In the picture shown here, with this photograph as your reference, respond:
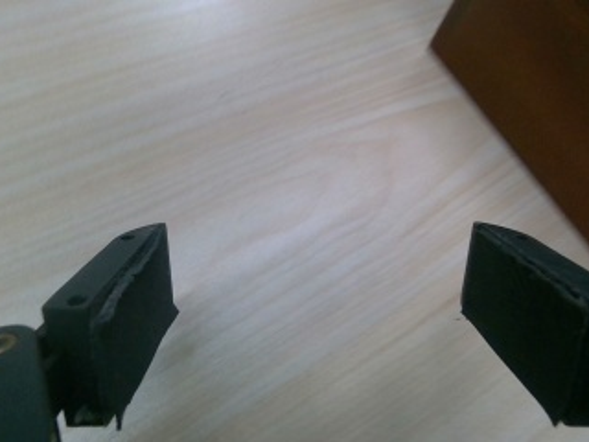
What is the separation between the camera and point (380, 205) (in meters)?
0.151

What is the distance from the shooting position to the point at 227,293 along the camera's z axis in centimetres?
13.1

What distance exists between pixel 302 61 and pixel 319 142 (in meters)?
0.041

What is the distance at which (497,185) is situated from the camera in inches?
6.39

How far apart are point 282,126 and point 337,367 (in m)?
0.092

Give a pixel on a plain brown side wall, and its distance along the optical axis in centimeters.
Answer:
(569, 120), 14.4 centimeters

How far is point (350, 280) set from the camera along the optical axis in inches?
5.45

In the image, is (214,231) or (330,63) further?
(330,63)

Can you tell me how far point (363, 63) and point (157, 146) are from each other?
0.097m

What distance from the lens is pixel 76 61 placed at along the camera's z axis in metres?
0.156

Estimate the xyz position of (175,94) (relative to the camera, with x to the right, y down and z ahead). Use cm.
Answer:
(-4.7, -5.0, 15.7)

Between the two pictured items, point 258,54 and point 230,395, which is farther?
point 258,54

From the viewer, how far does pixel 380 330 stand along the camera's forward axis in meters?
0.133

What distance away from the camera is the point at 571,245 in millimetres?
157

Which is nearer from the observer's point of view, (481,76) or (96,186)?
(96,186)

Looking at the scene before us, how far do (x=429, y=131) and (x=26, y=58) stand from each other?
16.5 cm

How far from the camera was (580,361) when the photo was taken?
0.064 metres

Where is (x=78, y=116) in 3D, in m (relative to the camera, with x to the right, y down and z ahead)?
(-0.082, -0.039, 0.147)
